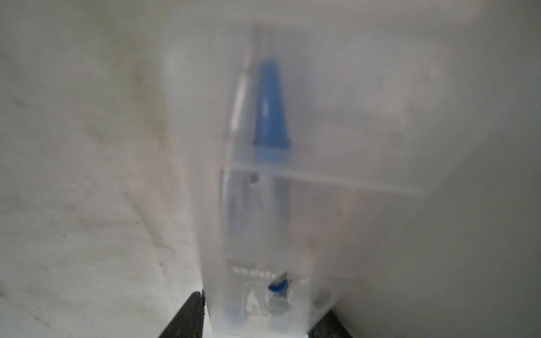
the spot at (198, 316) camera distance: 78 mm
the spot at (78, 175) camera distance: 68 mm
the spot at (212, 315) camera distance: 94 mm
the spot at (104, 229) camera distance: 80 mm
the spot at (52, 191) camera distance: 71 mm
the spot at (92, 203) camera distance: 73 mm
